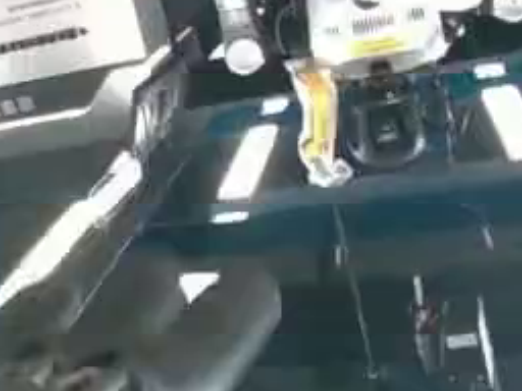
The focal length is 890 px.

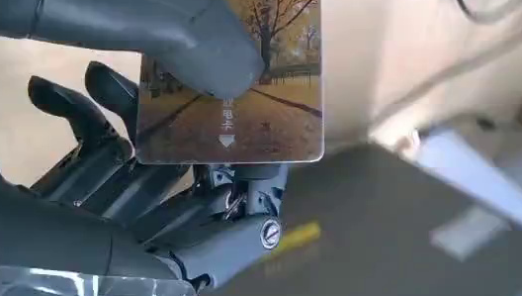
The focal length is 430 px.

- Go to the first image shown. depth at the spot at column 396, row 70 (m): 2.04
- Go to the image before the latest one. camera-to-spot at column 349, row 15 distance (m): 1.93
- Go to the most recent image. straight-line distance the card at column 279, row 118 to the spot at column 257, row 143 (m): 0.01
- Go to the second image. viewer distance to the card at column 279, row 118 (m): 0.12
